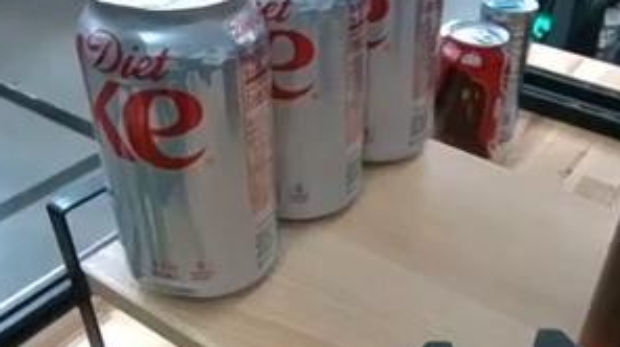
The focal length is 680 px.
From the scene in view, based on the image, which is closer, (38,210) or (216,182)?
(216,182)

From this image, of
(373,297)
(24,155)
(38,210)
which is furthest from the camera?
(24,155)

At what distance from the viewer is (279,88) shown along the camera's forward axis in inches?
11.44

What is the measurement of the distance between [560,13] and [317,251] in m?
1.746

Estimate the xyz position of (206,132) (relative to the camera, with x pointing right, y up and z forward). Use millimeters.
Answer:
(-35, 13, 243)

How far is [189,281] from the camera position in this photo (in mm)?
276

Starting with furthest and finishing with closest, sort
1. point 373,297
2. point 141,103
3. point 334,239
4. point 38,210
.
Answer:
point 38,210
point 334,239
point 373,297
point 141,103

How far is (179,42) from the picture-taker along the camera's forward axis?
0.750 ft

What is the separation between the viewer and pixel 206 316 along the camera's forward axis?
0.282 m

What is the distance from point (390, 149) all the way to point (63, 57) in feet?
8.817

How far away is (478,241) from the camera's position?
0.321 m

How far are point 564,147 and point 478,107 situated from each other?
134 millimetres

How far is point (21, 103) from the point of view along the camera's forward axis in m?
2.520

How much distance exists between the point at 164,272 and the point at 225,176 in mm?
51

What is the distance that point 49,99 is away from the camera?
2548 millimetres

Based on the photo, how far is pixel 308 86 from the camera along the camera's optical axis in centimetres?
29.2

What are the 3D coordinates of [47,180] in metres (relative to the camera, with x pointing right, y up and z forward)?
(-0.768, -0.030, 2.123)

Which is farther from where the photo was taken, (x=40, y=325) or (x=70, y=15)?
(x=70, y=15)

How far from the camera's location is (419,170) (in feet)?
1.223

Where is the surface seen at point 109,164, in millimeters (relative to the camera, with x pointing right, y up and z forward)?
(-72, 3, 259)

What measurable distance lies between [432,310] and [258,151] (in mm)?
98

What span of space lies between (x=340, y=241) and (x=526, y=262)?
0.290 ft

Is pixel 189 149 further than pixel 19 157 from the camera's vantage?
No
